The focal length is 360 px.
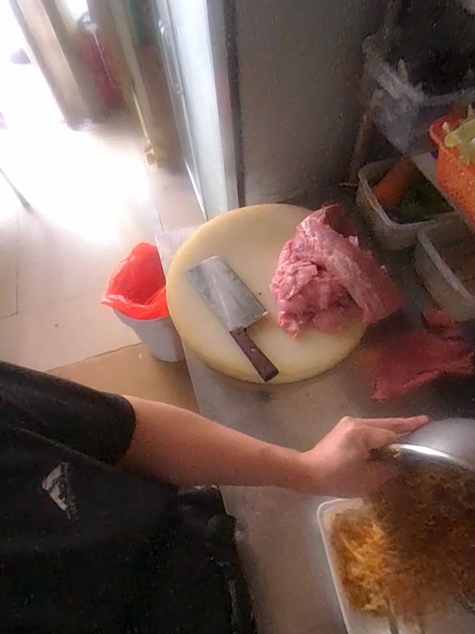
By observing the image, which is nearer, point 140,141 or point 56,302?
point 56,302

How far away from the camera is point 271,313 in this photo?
2.217ft

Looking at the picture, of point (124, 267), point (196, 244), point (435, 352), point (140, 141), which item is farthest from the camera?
point (140, 141)

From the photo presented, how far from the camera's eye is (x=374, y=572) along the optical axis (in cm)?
43.0

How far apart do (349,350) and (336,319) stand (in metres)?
0.061

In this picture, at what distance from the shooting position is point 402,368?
0.634 metres

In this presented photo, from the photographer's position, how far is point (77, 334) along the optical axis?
1724 mm

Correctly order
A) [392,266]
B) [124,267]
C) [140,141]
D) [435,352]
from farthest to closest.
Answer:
[140,141], [124,267], [392,266], [435,352]

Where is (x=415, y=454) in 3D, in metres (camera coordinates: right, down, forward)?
(0.172, 0.133, 0.346)

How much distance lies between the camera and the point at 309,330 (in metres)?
0.650

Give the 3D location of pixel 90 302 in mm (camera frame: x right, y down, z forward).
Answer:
(-749, -74, 1817)

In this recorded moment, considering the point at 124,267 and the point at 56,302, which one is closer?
the point at 124,267

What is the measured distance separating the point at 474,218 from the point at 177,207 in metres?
1.870

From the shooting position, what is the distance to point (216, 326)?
2.178ft

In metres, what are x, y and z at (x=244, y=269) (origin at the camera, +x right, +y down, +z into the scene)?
(0.016, -0.114, 0.853)

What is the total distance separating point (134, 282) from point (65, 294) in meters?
0.672

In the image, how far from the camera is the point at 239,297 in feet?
2.306

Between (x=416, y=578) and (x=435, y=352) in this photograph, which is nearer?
(x=416, y=578)

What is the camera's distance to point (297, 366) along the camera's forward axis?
0.639 m

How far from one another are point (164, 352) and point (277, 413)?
0.975 meters

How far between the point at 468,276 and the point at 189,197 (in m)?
1.700

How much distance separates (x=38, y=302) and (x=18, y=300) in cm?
8.5

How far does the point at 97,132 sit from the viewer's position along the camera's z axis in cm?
219.8
